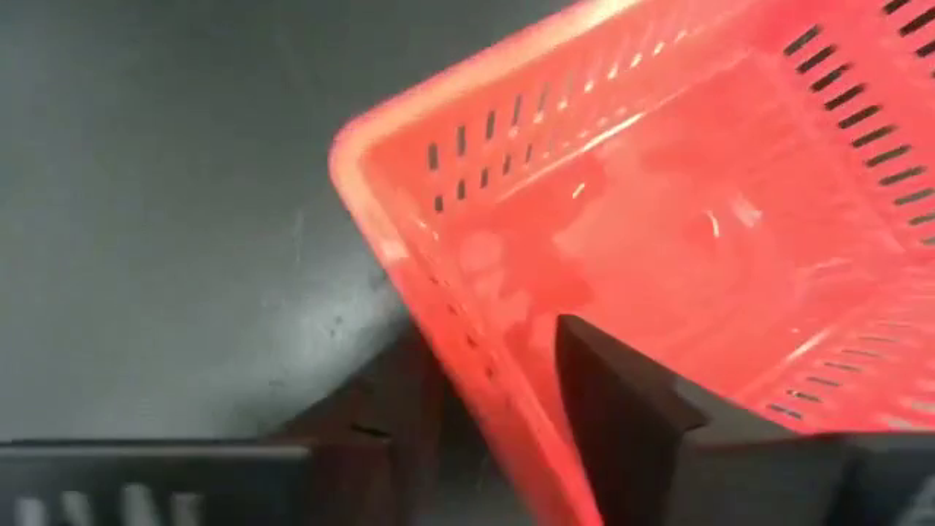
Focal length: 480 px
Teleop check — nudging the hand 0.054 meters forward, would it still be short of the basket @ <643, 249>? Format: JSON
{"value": false}
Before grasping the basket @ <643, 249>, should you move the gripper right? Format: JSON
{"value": true}
